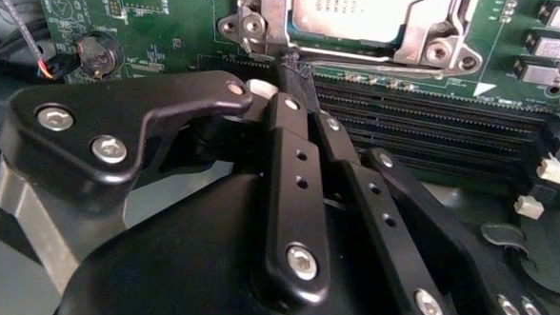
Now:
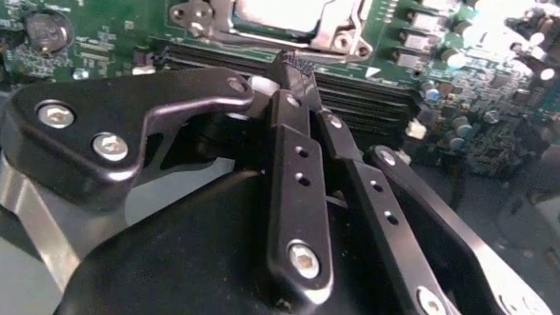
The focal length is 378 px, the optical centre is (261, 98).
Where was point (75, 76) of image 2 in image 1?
hidden
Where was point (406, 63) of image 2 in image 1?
[536, 77]
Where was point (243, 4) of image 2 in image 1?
[301, 12]
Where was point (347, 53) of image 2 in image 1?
[444, 67]
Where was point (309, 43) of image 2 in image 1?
[391, 55]
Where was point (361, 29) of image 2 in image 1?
[465, 34]
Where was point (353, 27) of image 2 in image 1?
[454, 31]
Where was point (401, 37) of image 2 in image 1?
[529, 42]
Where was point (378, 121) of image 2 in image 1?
[493, 152]
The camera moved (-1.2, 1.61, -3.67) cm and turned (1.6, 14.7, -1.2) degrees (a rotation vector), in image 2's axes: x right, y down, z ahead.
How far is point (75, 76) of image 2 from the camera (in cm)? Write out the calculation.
Same point in image 1: hidden, so can't triangulate
Depth ≈ 21.1 cm
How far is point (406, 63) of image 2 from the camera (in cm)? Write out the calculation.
Same point in image 1: (536, 77)
Lens distortion: small
With the camera's turn undone = (536, 77) rotated by (-1.6, -14.7, 1.2) degrees = (409, 94)
Shift in y = 94 - 63 = 31 px
Pixels from centre = 94 - 98 = -4 px
Depth = (focal length · move down - pixels from centre · move ahead) / shift = (378 · 1.61 - (-4) · (-3.67)) / 31 = (608.58 - 14.68) / 31 = 593.9 / 31 = 19.2 cm
